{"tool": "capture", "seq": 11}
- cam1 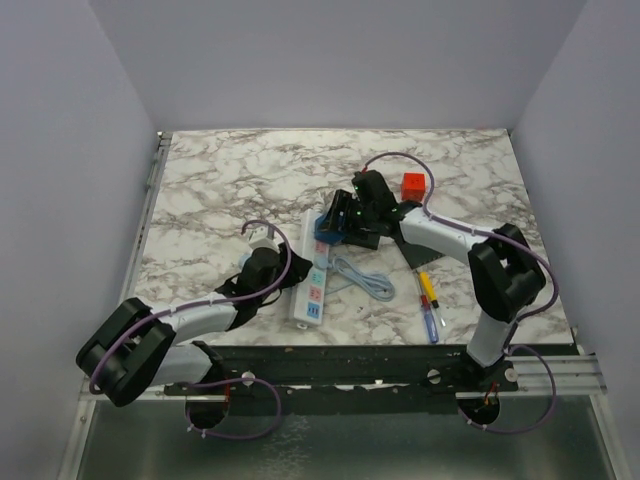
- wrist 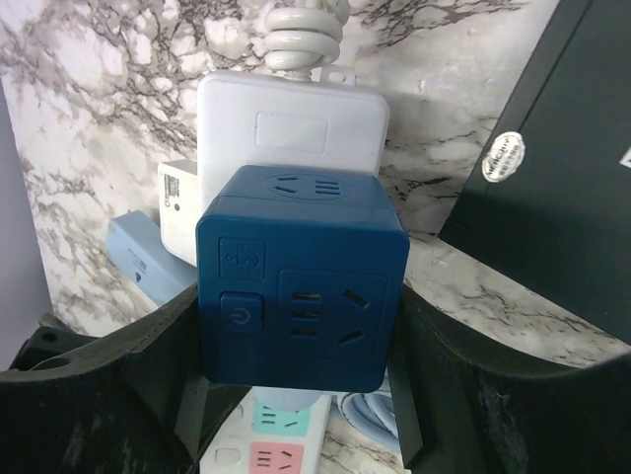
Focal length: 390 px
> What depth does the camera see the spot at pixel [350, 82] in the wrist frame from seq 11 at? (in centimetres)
16.4 cm
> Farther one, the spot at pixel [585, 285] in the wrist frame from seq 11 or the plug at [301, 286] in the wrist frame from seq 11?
the spot at pixel [585, 285] in the wrist frame from seq 11
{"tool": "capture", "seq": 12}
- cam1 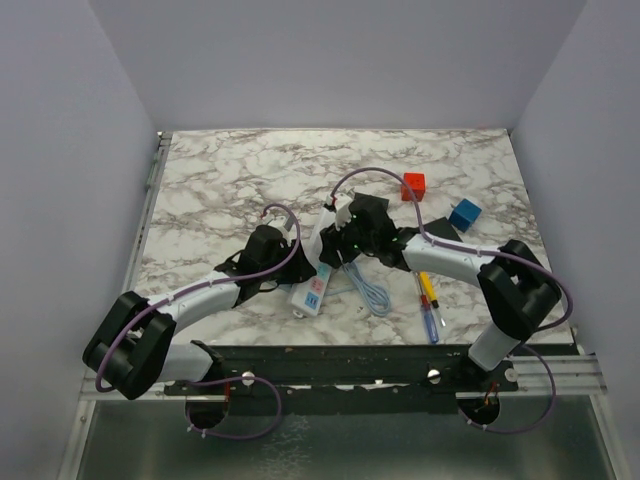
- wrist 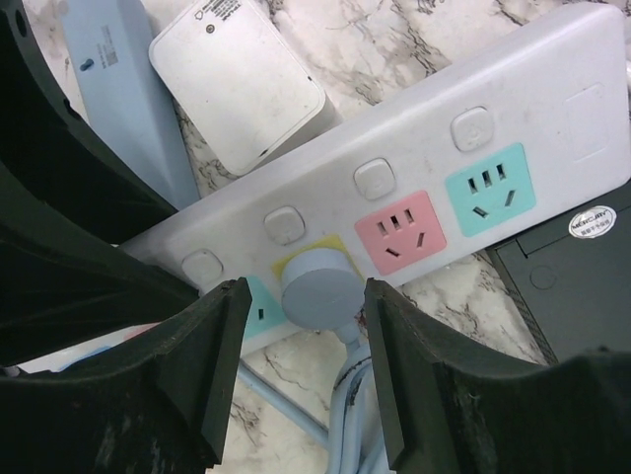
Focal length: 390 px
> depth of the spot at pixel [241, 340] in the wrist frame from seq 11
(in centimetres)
11.5 cm
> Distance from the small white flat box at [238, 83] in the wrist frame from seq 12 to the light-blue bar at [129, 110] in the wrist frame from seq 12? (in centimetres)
6.5 cm
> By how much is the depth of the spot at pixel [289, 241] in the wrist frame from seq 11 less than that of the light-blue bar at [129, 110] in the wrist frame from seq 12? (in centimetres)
11.5 cm
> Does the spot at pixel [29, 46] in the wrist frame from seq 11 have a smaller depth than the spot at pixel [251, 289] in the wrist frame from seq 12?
no
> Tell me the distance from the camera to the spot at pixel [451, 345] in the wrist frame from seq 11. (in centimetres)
8.2 cm
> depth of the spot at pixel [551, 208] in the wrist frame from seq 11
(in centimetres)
14.0 cm
